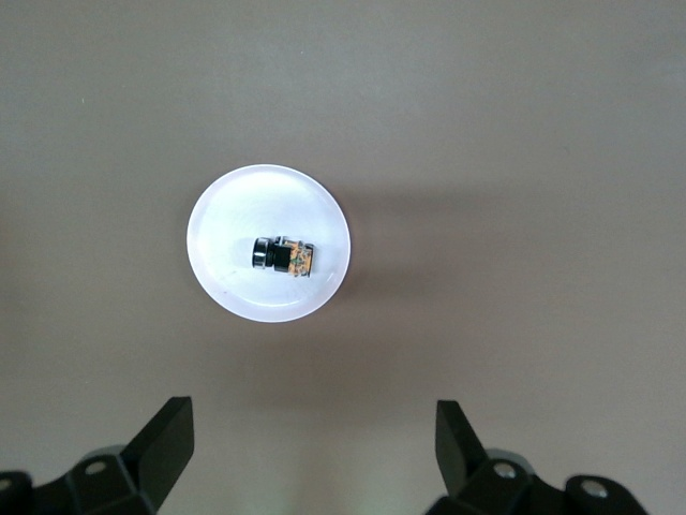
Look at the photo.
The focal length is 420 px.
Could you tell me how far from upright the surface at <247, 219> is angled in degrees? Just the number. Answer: 88
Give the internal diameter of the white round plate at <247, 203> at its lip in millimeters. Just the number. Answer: 176
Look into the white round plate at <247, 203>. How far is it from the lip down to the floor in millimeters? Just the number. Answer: 14
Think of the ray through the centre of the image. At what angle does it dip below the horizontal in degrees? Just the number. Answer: 75
